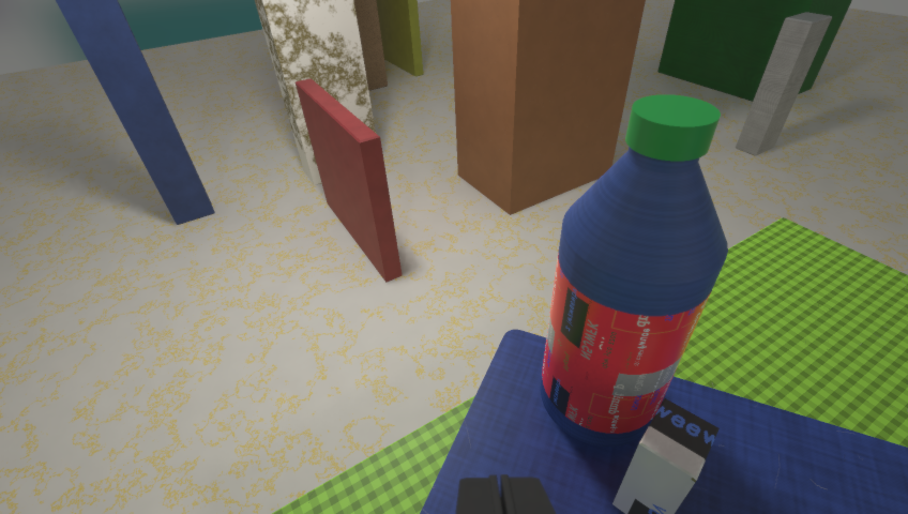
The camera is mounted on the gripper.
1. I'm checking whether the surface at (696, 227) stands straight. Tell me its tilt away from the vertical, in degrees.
31
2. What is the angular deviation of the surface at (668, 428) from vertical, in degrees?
90
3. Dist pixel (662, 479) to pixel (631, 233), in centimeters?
11
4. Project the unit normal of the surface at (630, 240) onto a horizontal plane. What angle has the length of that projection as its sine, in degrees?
59
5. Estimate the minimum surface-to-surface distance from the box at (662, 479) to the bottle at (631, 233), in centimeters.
1
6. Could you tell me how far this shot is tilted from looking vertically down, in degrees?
50
